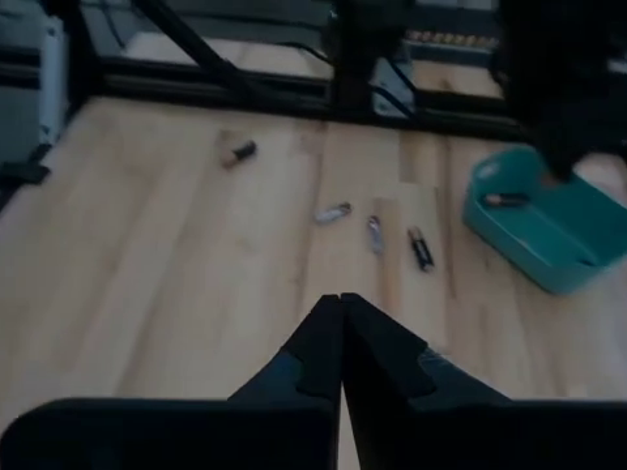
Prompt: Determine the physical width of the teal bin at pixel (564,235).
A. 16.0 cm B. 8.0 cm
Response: A. 16.0 cm

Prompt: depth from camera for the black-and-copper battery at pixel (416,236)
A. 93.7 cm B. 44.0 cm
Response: B. 44.0 cm

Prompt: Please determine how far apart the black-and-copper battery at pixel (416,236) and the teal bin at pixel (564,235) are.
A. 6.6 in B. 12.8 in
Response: A. 6.6 in

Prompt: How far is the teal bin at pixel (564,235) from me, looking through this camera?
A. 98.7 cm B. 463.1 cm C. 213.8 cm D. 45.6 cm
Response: D. 45.6 cm

